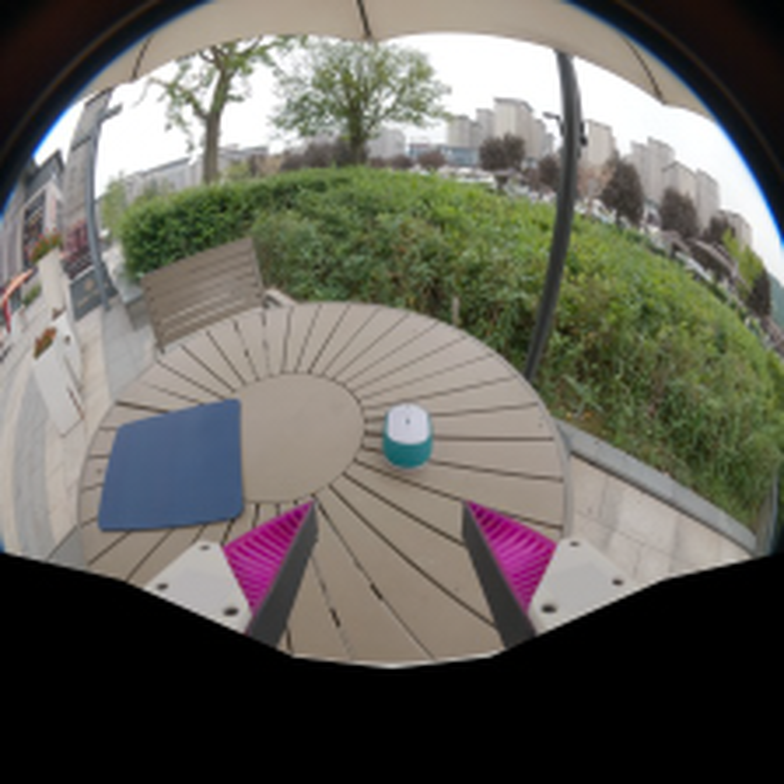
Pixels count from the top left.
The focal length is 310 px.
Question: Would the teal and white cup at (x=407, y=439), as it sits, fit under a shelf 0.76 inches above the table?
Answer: no

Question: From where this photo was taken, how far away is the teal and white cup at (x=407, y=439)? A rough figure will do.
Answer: ~14 inches

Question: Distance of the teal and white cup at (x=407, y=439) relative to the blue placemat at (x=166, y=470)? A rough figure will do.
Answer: ~13 inches

